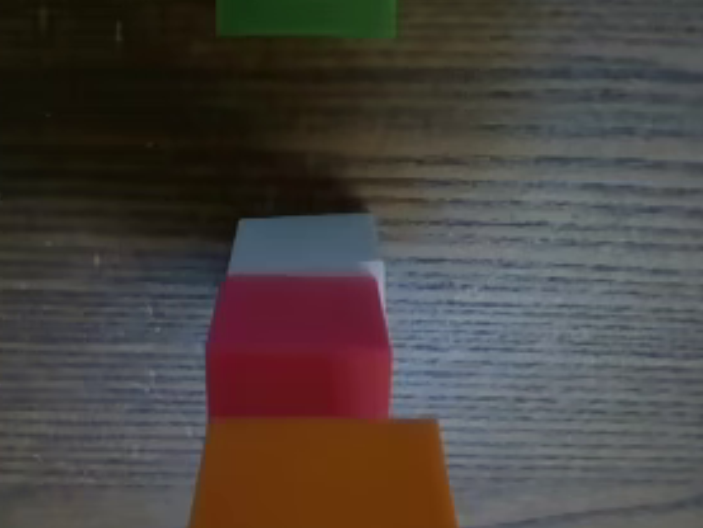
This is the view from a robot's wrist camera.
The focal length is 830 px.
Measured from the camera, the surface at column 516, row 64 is 15.1 centimetres away.
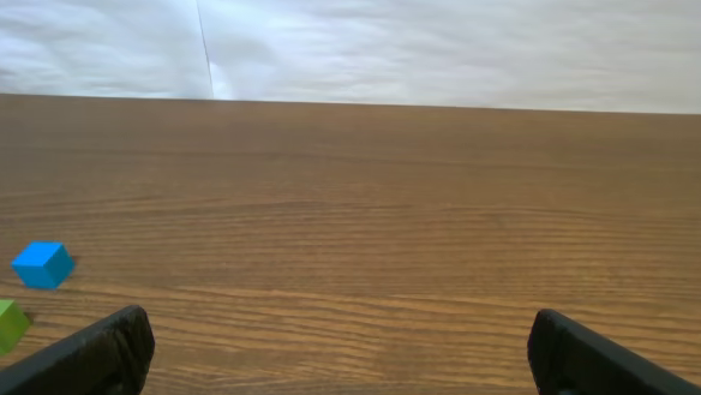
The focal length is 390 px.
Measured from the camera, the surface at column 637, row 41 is 56.1 centimetres away.
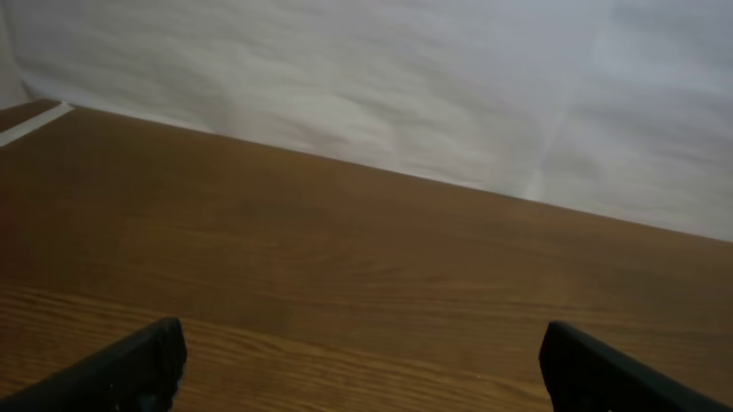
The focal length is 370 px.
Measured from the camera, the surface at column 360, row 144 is 62.7 centimetres away.
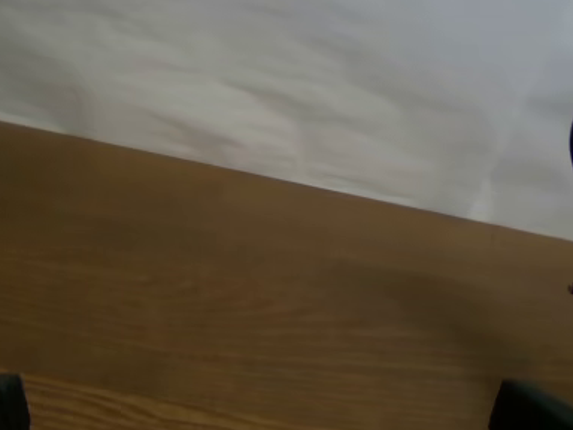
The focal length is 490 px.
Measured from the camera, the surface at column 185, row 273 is 41.7 centimetres away.
